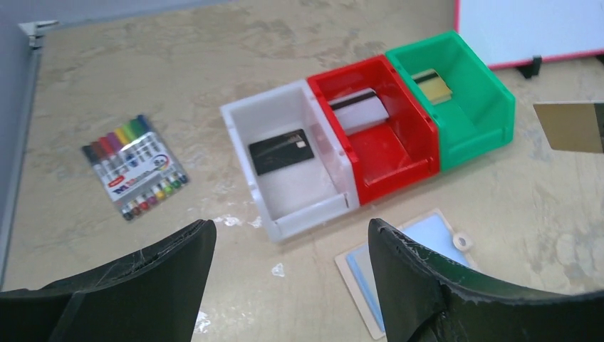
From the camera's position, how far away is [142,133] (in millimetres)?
456

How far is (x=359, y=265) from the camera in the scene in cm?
38.5

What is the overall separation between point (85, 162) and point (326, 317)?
16.04 inches

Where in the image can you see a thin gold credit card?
(570, 127)

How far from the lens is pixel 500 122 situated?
1.381ft

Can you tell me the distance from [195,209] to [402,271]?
37.1cm

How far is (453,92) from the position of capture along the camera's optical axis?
0.49 meters

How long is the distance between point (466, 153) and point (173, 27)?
549 millimetres

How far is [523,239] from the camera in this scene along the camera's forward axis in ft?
1.31

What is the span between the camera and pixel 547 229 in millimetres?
405

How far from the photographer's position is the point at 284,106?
0.42 m

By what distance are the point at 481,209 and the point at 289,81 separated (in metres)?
0.35

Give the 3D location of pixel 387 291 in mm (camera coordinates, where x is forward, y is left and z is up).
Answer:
(113, -30, -44)

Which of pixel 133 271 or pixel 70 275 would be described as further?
pixel 70 275

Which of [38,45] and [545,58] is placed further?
[38,45]

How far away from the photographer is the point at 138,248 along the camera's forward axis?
39.6 centimetres

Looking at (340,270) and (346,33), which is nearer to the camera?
(340,270)

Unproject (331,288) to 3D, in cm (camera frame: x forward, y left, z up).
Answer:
(37.5, -3.1, -14.1)
